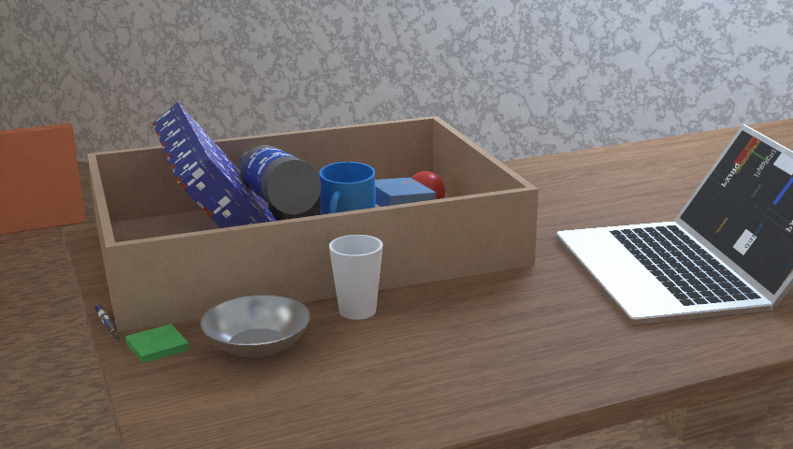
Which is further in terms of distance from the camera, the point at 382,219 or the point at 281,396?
the point at 382,219

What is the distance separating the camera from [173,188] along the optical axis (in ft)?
5.48

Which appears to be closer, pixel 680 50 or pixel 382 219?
pixel 382 219

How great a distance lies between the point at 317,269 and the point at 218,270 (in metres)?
0.14

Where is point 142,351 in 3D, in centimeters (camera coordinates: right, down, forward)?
(-31.3, 15.6, 124.2)

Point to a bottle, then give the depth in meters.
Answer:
(281, 179), 1.378 meters

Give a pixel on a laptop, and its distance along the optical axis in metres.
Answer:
[703,243], 1.521 metres

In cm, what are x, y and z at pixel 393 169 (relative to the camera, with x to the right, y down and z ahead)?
(-0.6, -9.7, 179.0)

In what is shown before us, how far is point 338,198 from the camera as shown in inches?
57.17

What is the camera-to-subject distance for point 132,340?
1.27m

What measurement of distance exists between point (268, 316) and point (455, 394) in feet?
0.95

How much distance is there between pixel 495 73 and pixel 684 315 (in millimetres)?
2563

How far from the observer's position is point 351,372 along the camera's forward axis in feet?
3.97

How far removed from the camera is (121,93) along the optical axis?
14.970 feet

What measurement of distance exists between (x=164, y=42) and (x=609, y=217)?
10.250 feet

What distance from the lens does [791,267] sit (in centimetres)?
134.0

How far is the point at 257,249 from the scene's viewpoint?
1333mm

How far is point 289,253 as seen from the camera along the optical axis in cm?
135.1

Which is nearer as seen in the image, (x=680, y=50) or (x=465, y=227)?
(x=465, y=227)
